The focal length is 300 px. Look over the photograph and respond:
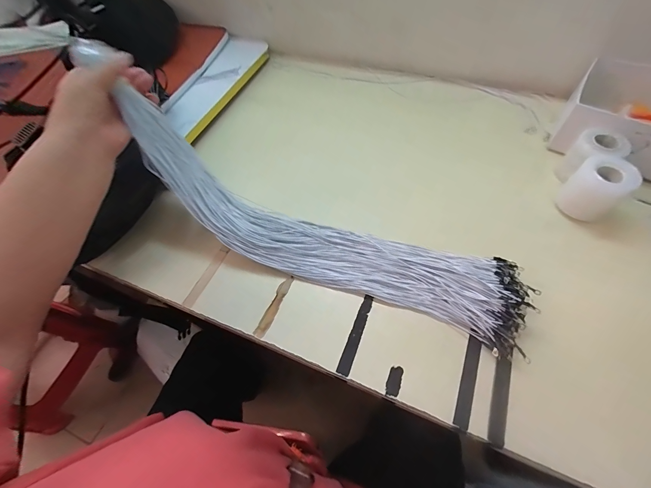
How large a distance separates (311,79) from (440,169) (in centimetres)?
36.7

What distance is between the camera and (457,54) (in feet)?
2.124

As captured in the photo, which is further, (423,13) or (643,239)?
(423,13)

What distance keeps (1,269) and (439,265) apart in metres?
0.434

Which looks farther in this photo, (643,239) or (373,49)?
(373,49)

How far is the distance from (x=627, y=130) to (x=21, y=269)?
71.8 cm

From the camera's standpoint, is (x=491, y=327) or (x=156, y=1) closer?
(x=491, y=327)

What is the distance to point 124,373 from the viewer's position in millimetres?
1026

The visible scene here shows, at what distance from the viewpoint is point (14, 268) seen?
10.14 inches

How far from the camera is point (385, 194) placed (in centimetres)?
73.2

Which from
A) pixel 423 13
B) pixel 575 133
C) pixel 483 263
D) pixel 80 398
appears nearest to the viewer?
pixel 483 263

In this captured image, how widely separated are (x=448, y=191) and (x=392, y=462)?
587mm

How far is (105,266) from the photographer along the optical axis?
16.14 inches

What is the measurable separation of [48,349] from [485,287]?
4.492 feet

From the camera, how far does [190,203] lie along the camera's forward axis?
0.368 m

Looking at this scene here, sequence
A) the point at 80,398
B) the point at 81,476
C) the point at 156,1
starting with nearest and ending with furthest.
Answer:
the point at 81,476 → the point at 156,1 → the point at 80,398

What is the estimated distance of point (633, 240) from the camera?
39.8 centimetres

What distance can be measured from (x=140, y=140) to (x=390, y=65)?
1.721ft

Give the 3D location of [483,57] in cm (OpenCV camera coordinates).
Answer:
(34.6, -40.7, 64.9)

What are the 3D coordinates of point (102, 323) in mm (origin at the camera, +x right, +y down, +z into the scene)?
(-865, 310, 1152)

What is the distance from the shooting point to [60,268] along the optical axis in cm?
28.8

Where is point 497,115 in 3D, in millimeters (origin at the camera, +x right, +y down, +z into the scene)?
(393, -294, 677)

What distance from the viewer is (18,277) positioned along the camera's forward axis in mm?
261
